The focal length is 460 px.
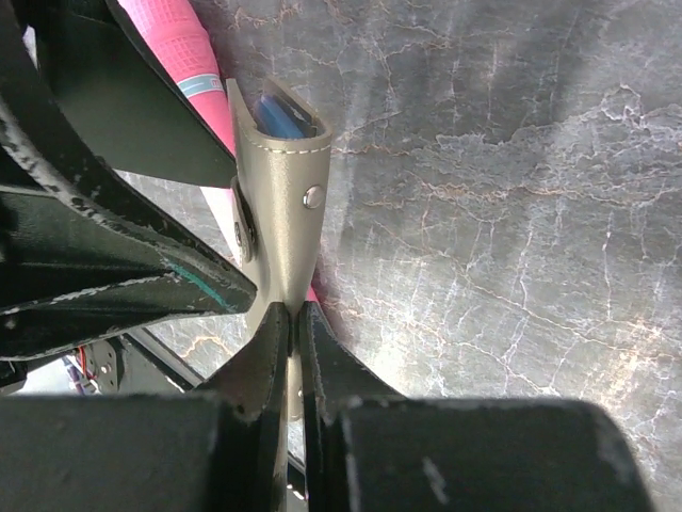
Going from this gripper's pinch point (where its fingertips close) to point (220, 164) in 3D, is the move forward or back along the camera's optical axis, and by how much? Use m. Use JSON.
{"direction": "forward", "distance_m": 0.043}

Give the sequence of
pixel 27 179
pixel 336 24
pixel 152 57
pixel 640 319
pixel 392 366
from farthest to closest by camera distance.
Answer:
pixel 392 366 → pixel 336 24 → pixel 640 319 → pixel 152 57 → pixel 27 179

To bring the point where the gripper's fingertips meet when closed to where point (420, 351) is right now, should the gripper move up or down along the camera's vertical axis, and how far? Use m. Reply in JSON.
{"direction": "down", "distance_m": 0.031}

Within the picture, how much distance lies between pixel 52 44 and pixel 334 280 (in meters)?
0.17

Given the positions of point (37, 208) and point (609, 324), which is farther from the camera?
point (609, 324)

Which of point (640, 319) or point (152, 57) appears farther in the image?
point (640, 319)

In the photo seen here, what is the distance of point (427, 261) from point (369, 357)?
0.236 ft

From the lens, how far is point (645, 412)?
7.41 inches

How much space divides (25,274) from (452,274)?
0.17 m

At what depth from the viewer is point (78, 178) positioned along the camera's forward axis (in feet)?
0.30

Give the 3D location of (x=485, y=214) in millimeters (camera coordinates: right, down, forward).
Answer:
(60, -17, 199)

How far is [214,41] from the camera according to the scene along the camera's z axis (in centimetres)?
25.3

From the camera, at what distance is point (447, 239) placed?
0.21 meters

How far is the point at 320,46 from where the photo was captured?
0.714ft

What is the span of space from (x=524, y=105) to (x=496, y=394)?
0.13 m

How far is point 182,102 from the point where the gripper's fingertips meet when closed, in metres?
0.09

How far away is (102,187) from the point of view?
0.10 m

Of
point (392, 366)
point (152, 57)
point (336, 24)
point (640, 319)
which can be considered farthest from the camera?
point (392, 366)

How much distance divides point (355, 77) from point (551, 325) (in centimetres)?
13.8

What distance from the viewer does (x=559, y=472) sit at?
0.03m

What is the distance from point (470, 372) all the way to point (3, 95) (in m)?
0.21

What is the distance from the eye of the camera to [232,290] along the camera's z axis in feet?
0.49

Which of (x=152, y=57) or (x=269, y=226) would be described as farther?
(x=152, y=57)

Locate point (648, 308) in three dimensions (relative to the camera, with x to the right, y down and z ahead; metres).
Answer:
(0.111, 0.019, 0.176)

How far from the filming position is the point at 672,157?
159 millimetres

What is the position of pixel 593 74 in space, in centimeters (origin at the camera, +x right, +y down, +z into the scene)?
(8.5, -6.2, 16.3)

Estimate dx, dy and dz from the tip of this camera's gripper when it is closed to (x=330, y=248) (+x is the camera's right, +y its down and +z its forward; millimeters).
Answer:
(9, -22, 104)
